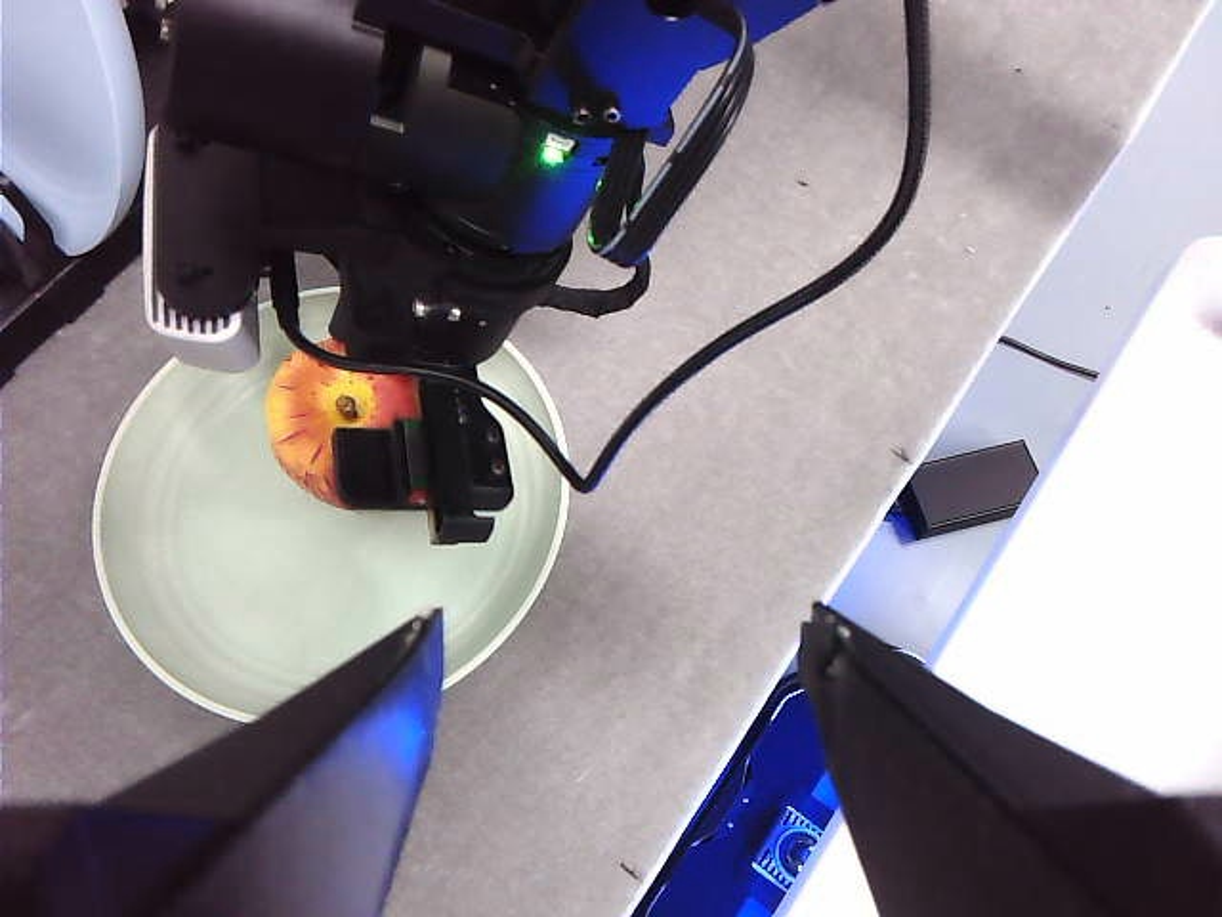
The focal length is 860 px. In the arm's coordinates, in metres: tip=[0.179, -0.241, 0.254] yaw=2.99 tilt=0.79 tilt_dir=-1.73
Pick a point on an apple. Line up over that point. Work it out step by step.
Apple: at (327, 405)
Spot straight below the gripper: (626, 778)
Error right in the image ≈ -0.116 m
Error up in the image ≈ 0.132 m
Image right, in the arm's axes = (cos(yaw), sin(yaw)) = (cos(2.99), sin(2.99)) = (-0.989, 0.151)
Image up, in the arm's axes = (-sin(yaw), cos(yaw)) = (-0.151, -0.989)
Move = error right × image right + error up × image up = -0.116 × (-0.989, 0.151) + 0.132 × (-0.151, -0.989) = (0.095, -0.148) m
New position = tip + move = (0.179, -0.241) + (0.095, -0.148) = (0.274, -0.389) m
Length of the move = √(0.095² + (-0.148)²) = 0.176 m
Lined up before the move (within 0.02 m)? 0.176 ≥ 0.02, so no
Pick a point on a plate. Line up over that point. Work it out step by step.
Plate: at (210, 610)
Spot straight below the gripper: (626, 778)
Error right in the image ≈ -0.183 m
Error up in the image ≈ 0.071 m
Image right, in the arm's axes = (cos(yaw), sin(yaw)) = (cos(2.99), sin(2.99)) = (-0.989, 0.151)
Image up, in the arm's axes = (-sin(yaw), cos(yaw)) = (-0.151, -0.989)
Move = error right × image right + error up × image up = -0.183 × (-0.989, 0.151) + 0.071 × (-0.151, -0.989) = (0.170, -0.098) m
New position = tip + move = (0.179, -0.241) + (0.170, -0.098) = (0.349, -0.339) m
Length of the move = √(0.170² + (-0.098)²) = 0.196 m
Lined up before the move (within 0.02 m)? 0.196 ≥ 0.02, so no
